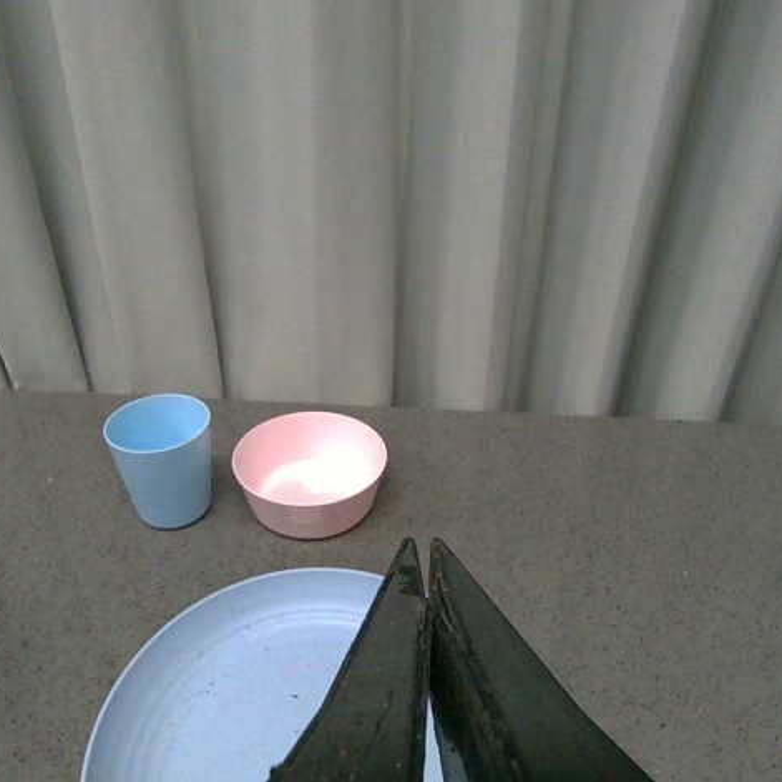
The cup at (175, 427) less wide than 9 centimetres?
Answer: yes
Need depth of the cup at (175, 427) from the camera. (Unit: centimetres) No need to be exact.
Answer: around 53 centimetres
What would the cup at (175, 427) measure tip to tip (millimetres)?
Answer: around 103 millimetres
